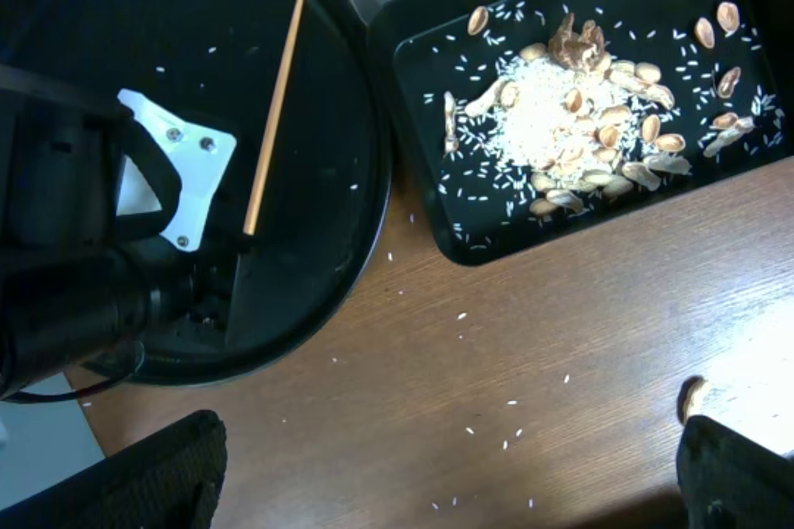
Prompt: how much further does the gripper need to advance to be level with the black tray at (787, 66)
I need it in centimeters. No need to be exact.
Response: approximately 28 centimeters

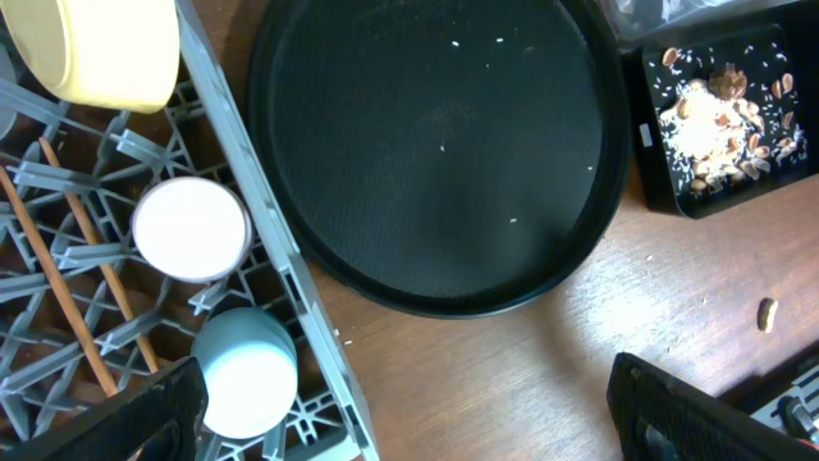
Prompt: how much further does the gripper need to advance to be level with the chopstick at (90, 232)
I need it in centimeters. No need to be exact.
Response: approximately 19 centimeters

